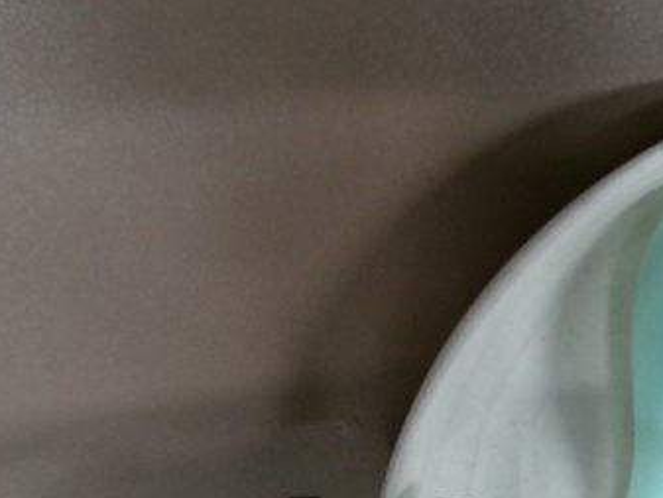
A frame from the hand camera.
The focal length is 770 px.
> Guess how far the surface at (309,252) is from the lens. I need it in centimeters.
That's 15.4 centimeters.
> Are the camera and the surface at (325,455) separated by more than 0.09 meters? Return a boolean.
true
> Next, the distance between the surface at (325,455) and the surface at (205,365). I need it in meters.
About 0.034 meters.
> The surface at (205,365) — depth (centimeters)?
15.8 centimeters from the camera.
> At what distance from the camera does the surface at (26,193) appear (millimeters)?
The surface at (26,193) sits about 144 millimeters away.
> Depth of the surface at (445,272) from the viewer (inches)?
The depth is 6.2 inches.
